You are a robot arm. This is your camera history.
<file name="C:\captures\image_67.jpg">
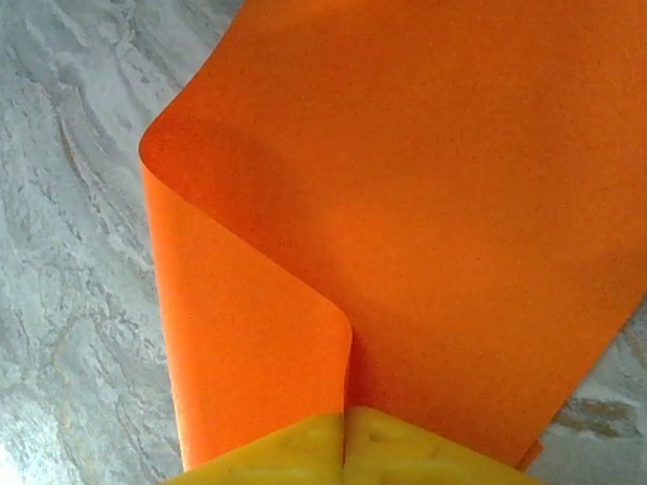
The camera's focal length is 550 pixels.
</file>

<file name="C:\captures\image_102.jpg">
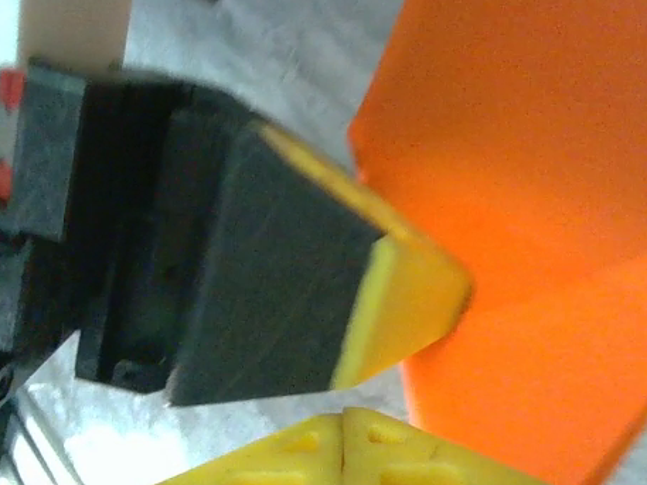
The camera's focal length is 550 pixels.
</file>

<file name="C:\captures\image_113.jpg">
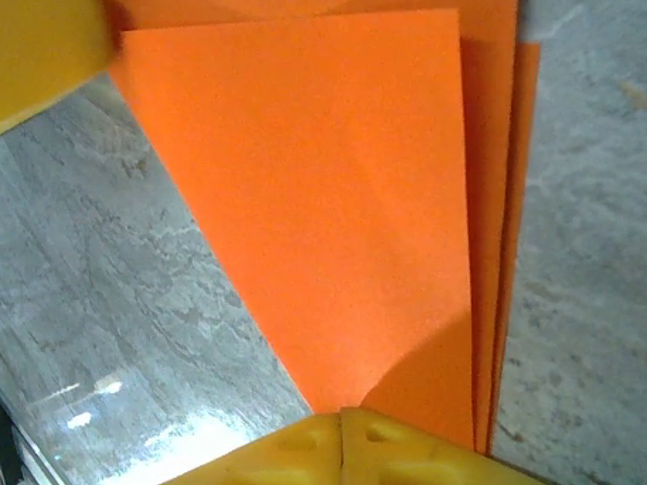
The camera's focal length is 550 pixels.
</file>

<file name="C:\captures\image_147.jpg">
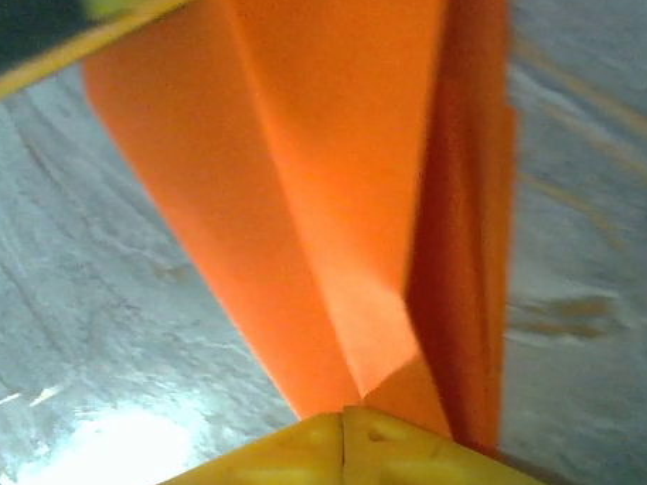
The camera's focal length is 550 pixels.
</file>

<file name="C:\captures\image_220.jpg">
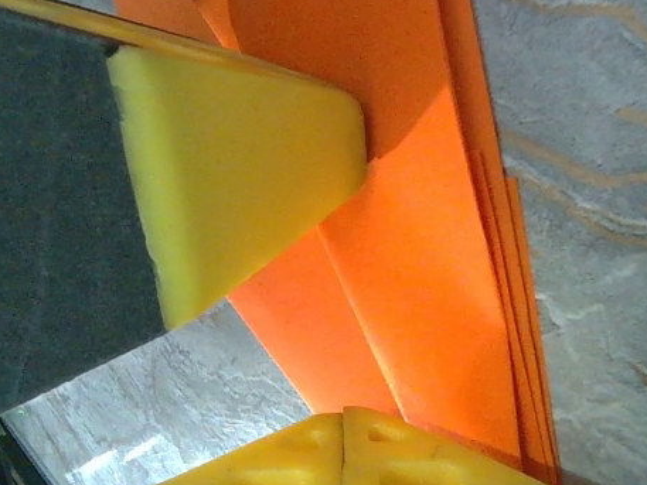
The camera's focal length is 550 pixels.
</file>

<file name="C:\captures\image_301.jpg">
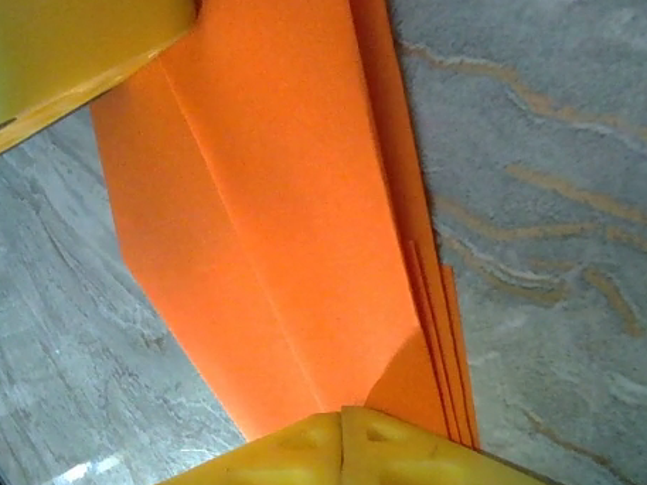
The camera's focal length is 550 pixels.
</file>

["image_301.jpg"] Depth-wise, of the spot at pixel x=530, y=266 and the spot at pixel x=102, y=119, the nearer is the spot at pixel x=530, y=266.
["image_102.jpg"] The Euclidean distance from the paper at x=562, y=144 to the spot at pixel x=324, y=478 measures 9.1 centimeters.
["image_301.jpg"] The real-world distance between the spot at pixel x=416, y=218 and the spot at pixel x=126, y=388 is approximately 12.5 centimeters.
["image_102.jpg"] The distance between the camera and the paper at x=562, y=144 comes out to 12.1 centimeters.
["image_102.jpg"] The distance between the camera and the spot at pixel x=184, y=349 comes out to 11.2 centimeters.
